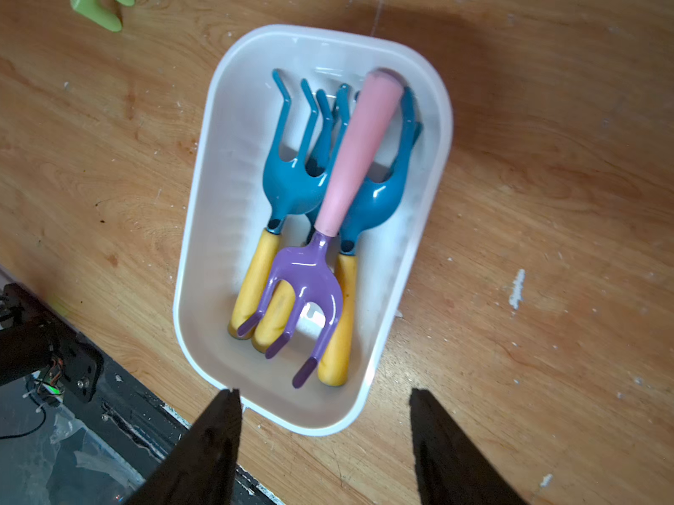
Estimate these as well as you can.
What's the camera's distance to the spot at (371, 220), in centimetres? 21.1 cm
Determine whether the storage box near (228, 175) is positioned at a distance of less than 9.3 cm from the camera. no
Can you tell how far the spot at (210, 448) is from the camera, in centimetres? 7.4 cm
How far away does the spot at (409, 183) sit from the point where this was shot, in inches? 8.7 in
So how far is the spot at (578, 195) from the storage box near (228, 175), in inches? 10.1 in
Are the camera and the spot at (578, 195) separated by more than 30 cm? no
